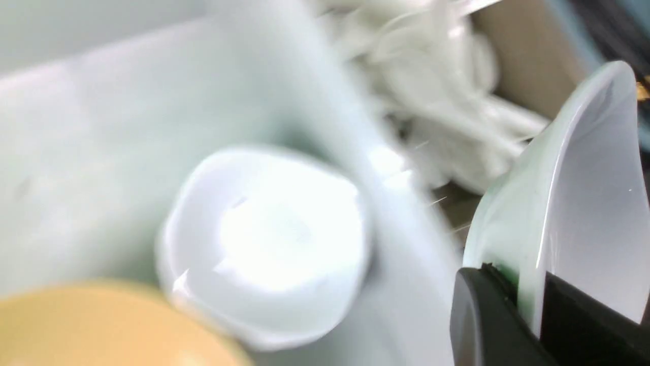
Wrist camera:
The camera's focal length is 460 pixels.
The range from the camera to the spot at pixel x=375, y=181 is 30 centimetres.
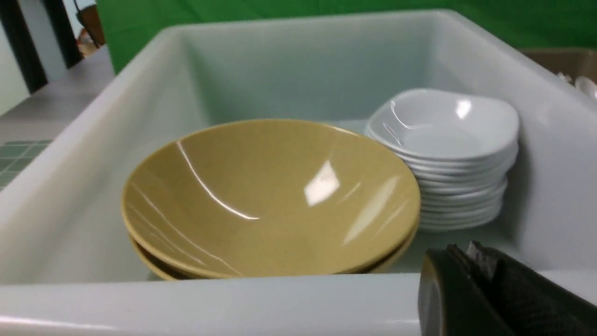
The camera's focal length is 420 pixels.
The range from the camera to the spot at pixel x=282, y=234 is 38 centimetres.
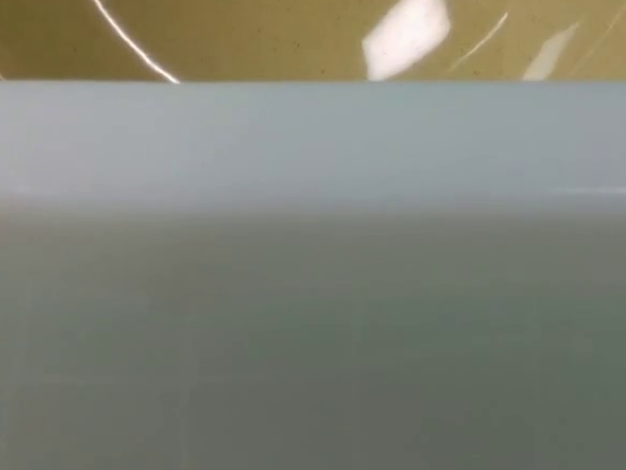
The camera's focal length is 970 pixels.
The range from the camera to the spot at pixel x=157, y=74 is 35 centimetres.
